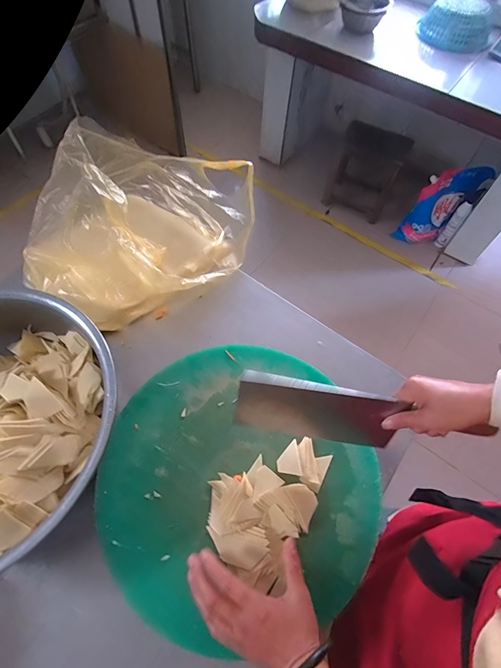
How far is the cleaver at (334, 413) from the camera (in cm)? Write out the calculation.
Edges: (241, 378), (411, 410)
Real span ~ 24.1 cm
Span in pixels = sqrt((411 - 241)**2 + (410 - 378)**2) = 173 px
Focal length ~ 330 px
Depth = focal length * real span / span in pixels = 330 * 24.1 / 173 = 46.0 cm
